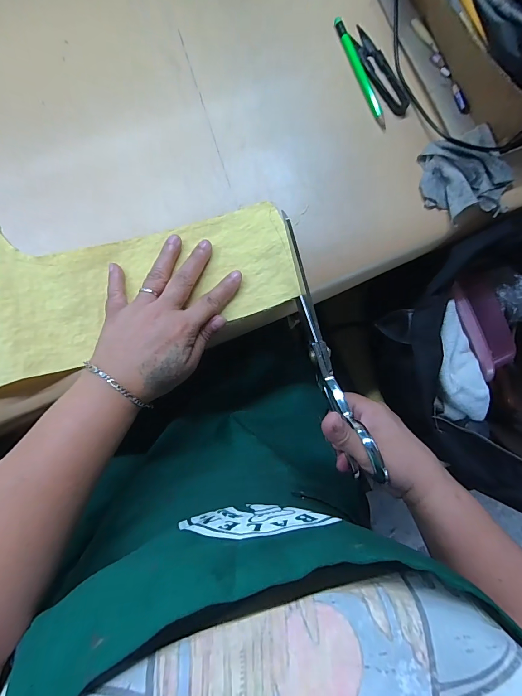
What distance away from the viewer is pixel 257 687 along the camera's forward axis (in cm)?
13.8

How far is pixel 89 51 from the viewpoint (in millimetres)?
318

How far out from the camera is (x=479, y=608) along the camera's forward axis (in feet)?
0.545

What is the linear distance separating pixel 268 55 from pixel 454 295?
1.025 feet

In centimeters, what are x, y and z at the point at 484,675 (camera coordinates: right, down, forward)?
(9.0, 13.3, 14.2)

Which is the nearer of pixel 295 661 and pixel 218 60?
pixel 295 661

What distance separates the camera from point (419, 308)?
37.7 centimetres

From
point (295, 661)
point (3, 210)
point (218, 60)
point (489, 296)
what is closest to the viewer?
point (295, 661)

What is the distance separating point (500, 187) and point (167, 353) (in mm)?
358

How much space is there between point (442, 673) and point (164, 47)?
18.85 inches

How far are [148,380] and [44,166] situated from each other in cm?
21.6

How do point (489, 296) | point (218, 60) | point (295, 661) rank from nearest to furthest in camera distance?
point (295, 661)
point (218, 60)
point (489, 296)

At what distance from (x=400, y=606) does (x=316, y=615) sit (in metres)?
0.039

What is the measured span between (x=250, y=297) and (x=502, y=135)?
28.7cm

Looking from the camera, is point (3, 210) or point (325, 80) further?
point (325, 80)

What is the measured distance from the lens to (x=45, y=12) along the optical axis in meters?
0.311

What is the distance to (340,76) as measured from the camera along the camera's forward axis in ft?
1.124

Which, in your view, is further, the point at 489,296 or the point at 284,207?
the point at 489,296

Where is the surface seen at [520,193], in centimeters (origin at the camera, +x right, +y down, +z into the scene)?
(26.5, -15.8, 35.9)

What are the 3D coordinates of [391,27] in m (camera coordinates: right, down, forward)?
(0.130, -0.318, 0.348)

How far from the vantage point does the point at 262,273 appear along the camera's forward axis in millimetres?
319

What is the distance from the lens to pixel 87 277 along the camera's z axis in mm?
301

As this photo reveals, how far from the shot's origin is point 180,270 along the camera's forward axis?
0.297 meters
